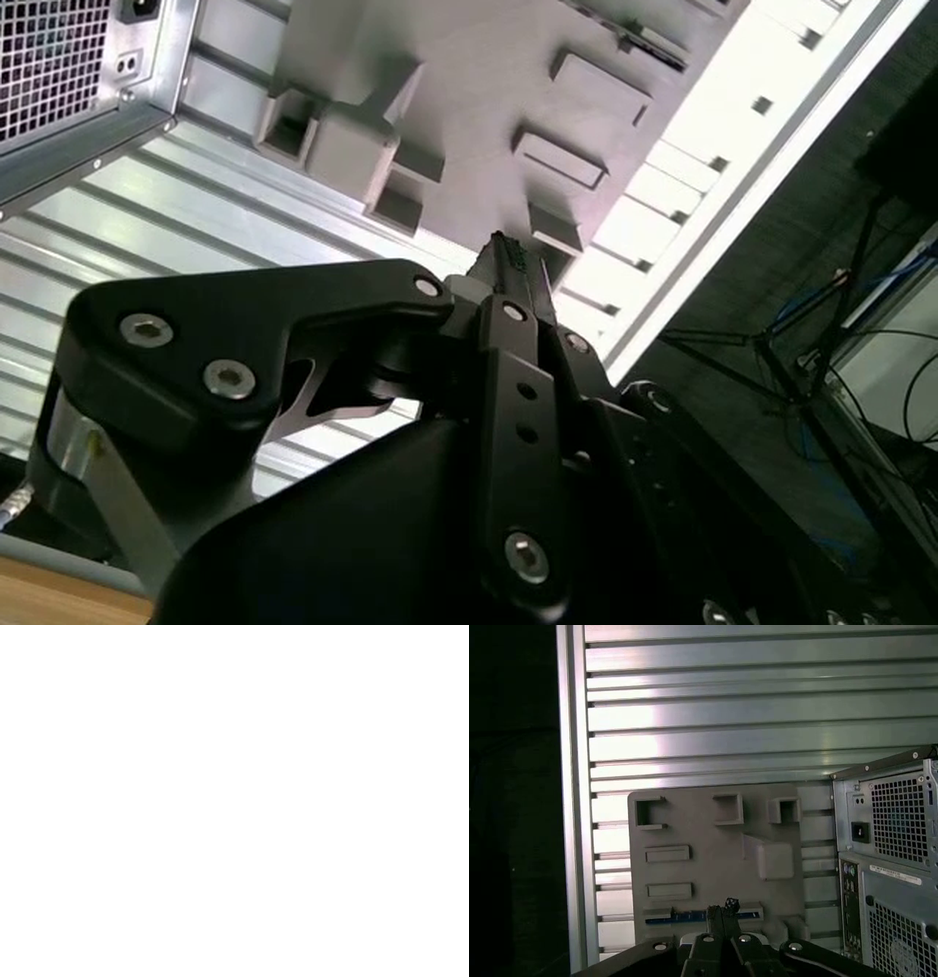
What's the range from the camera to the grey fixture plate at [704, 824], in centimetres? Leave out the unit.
36.8
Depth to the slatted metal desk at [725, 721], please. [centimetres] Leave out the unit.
37.9
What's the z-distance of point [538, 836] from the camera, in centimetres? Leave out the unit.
117.7
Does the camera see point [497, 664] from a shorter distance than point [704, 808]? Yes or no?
no
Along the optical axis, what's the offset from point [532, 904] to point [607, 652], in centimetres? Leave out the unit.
-78.5
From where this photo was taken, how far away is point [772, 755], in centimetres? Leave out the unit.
37.9
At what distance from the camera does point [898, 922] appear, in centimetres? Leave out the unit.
26.2
